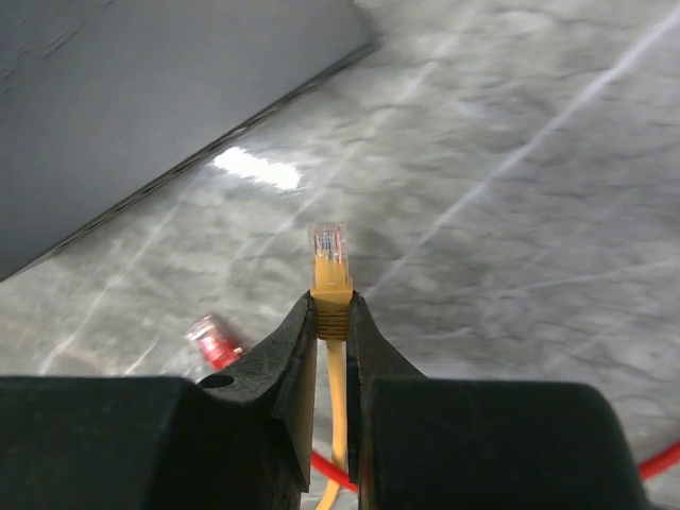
1. What's the camera depth reading for pixel (525,29)?
12.2 centimetres
2. What's the camera depth reading for pixel (478,198)?
14.3 centimetres
3. What's the camera depth reading for pixel (205,230)?
16.0 centimetres
4. What's the camera depth reading for pixel (400,208)?
14.8 centimetres
5. What's the camera depth reading for pixel (329,252)?
13.0 centimetres
6. What's the camera depth reading for pixel (339,233)?
12.8 centimetres
